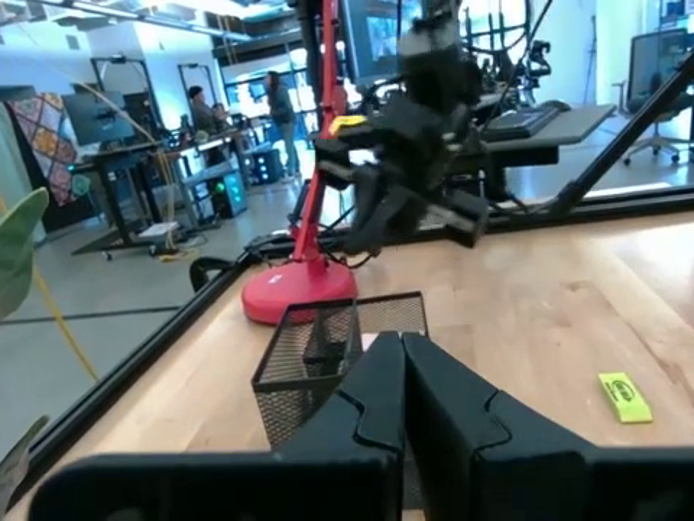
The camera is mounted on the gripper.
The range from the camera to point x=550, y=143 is 107cm.
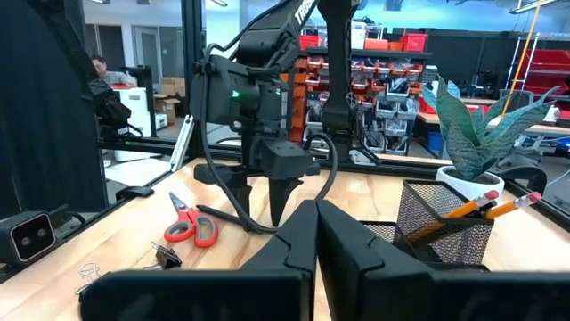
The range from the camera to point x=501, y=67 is 338cm.
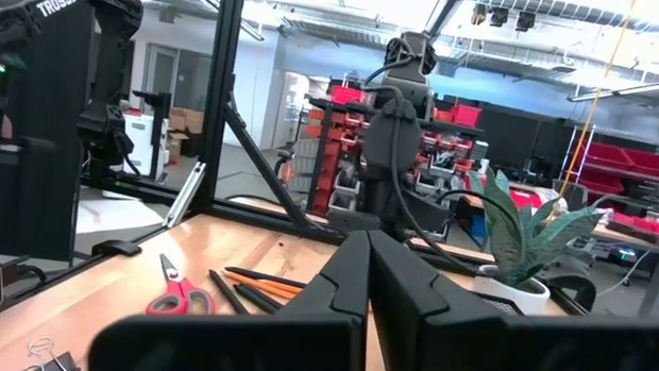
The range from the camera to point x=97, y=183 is 77cm.
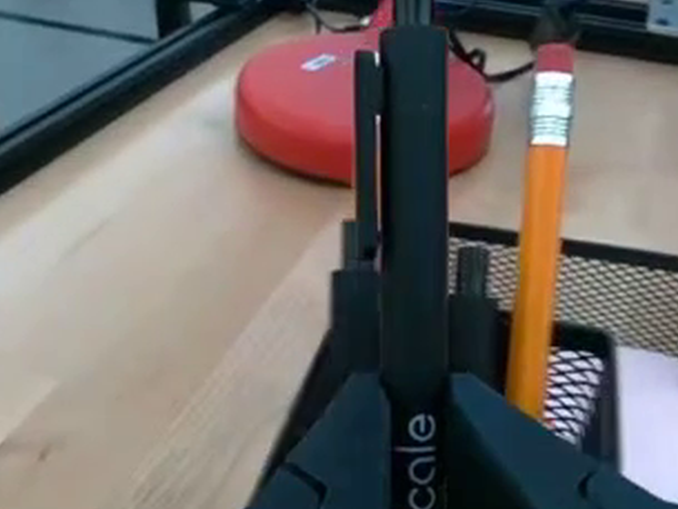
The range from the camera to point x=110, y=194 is 36cm.
